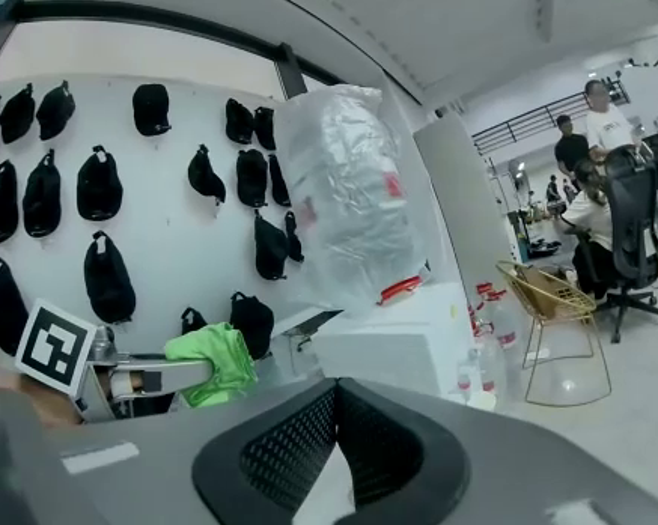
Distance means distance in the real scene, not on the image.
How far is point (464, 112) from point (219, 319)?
267.57 inches

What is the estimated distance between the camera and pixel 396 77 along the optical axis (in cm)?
203.5

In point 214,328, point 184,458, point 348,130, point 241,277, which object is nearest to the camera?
point 184,458

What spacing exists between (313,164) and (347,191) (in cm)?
9.5

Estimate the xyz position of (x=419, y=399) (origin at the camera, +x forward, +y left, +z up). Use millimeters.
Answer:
(80, -37, -56)

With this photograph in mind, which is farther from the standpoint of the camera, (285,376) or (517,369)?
(517,369)

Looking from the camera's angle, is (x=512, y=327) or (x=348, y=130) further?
(x=512, y=327)

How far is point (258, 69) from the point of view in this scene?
3.964 feet

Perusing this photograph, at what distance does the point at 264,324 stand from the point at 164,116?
0.912 m

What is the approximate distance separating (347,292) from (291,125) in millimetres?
380

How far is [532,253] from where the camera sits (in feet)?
7.537

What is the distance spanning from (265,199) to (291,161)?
0.579 meters

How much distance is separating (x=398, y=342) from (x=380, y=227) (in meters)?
0.203

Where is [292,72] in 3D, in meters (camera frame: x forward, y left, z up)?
(1.289, 0.253, 1.289)

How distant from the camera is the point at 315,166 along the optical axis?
0.427m

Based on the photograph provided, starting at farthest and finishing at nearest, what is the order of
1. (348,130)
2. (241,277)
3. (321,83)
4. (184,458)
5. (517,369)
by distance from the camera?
(321,83) → (517,369) → (241,277) → (348,130) → (184,458)

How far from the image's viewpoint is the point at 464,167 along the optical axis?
153.7 centimetres

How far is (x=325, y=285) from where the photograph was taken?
0.468m

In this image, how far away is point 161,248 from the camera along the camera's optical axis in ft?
2.194

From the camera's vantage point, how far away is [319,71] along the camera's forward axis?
1635 millimetres

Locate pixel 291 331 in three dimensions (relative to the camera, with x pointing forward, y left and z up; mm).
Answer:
(1008, 173, -316)

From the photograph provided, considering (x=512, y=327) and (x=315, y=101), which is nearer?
(x=315, y=101)

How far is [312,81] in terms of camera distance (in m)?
1.596
